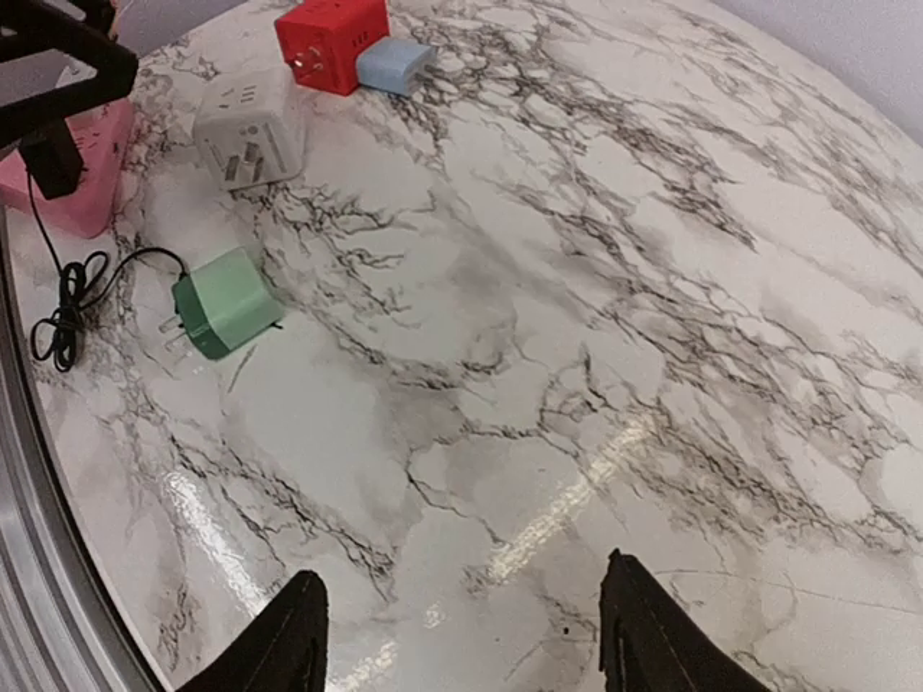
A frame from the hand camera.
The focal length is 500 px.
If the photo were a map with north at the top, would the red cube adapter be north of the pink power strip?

Yes.

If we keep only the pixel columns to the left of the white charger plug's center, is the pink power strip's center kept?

Yes.

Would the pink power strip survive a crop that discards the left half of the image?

No.

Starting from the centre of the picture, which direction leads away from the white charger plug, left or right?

Right.

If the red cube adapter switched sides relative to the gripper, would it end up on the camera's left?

No.

